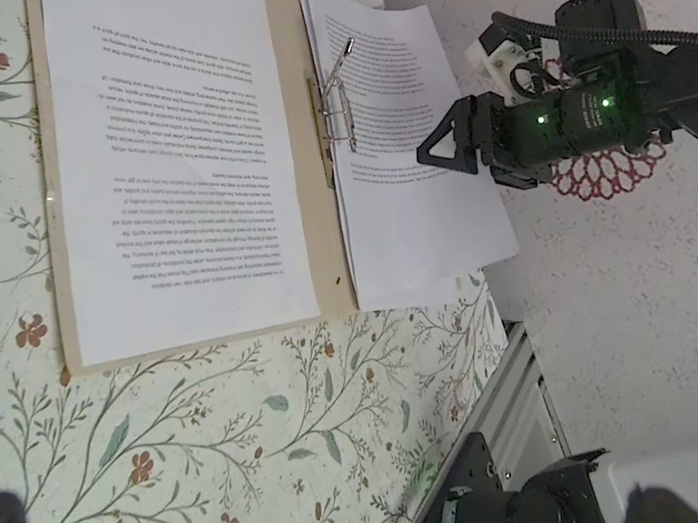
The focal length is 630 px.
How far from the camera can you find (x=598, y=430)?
0.864 meters

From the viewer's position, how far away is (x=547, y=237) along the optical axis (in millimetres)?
806

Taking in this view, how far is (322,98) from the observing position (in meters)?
0.580

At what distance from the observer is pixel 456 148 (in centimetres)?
59.5

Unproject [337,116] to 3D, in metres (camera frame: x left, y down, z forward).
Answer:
(0.013, -0.132, 0.595)

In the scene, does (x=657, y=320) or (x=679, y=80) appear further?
(x=657, y=320)

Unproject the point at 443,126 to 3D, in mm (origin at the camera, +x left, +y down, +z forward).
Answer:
(-91, -127, 617)

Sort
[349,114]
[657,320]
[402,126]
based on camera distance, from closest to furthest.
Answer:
[349,114] < [402,126] < [657,320]

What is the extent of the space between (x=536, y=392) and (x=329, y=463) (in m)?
0.420

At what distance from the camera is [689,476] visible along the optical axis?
1.571 ft

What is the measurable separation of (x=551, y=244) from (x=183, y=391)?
547 millimetres

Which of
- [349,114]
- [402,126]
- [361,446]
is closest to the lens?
[361,446]

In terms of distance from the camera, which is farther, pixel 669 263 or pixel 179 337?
pixel 669 263

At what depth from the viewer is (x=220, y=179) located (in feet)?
1.497

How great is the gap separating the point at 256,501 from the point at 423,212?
35.1 centimetres

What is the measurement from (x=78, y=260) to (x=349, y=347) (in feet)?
0.820

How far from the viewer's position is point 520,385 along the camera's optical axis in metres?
0.808

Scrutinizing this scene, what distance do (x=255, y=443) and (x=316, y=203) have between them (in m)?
0.192

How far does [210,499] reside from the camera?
1.332ft

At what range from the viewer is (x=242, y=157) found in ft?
1.571

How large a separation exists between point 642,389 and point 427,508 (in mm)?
374

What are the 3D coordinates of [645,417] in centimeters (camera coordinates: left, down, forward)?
(-36.6, 17.5, 82.7)

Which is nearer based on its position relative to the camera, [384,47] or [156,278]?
[156,278]
